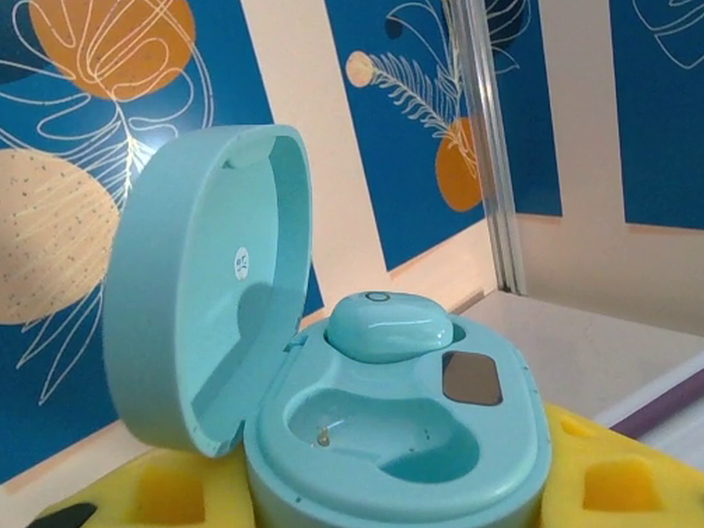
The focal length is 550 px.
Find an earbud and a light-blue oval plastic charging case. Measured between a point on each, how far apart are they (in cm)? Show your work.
Earbud: at (374, 327), depth ≈ 8.7 cm
Light-blue oval plastic charging case: at (396, 439), depth ≈ 7.2 cm
Offset across the image ≈ 1.3 cm
Depth offset = 8.7 - 7.2 = 1.5 cm
Distance = √(offset across the image² + depth offset²) = √(1.3² + 1.5²) = 2.0 cm
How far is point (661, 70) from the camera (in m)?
0.743
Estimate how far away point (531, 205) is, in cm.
98.3
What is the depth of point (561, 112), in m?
0.875
